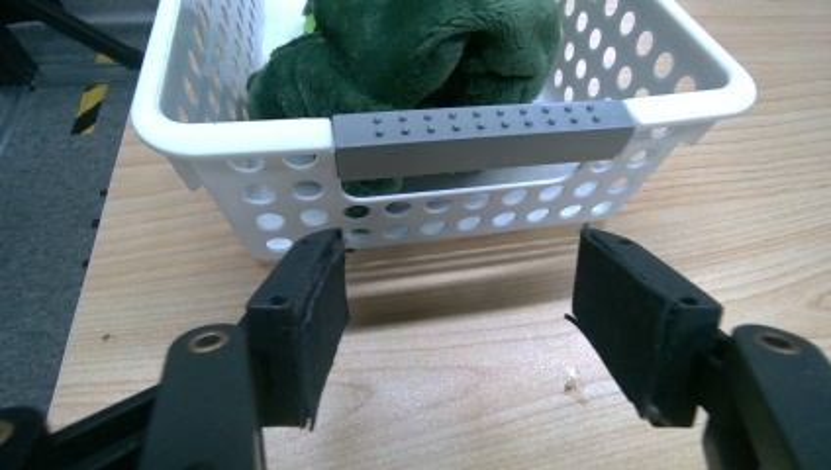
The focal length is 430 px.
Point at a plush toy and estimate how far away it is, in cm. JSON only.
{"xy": [396, 53], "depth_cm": 11.8}
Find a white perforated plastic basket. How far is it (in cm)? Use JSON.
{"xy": [639, 57], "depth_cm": 16.4}
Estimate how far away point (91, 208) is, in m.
0.881
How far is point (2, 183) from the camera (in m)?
0.903
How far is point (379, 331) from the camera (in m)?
0.154
